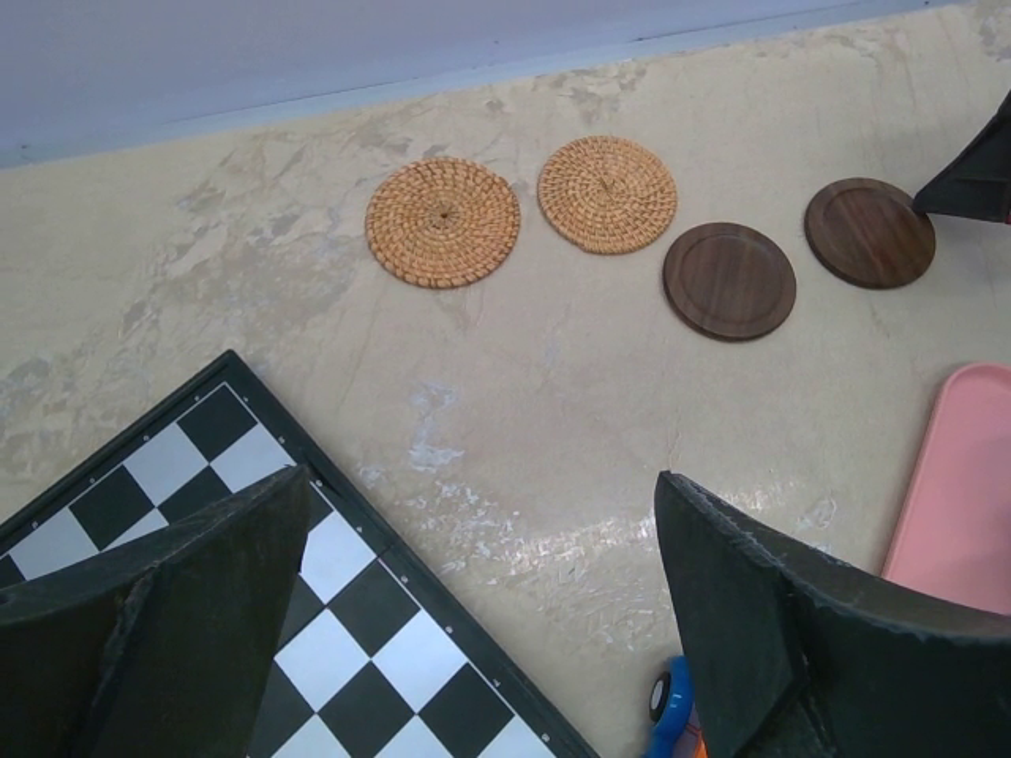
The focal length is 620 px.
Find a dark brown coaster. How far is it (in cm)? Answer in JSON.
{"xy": [729, 277], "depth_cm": 41.4}
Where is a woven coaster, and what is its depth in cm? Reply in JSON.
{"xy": [444, 217], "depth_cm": 42.9}
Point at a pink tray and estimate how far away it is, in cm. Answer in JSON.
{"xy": [950, 553], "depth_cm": 35.4}
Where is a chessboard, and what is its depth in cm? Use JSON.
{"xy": [384, 671], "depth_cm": 31.2}
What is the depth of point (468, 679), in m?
0.312
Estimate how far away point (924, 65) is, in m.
0.493
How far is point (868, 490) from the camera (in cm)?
37.0
